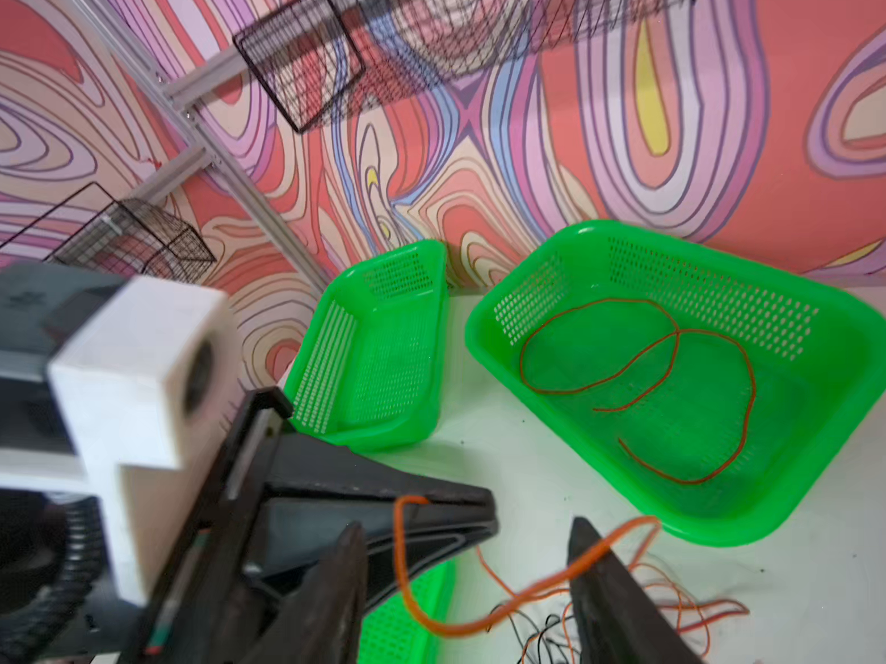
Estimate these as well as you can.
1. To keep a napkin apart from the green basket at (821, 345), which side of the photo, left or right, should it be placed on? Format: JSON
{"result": "left"}
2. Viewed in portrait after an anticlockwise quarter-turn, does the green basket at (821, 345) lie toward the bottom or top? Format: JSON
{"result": "top"}
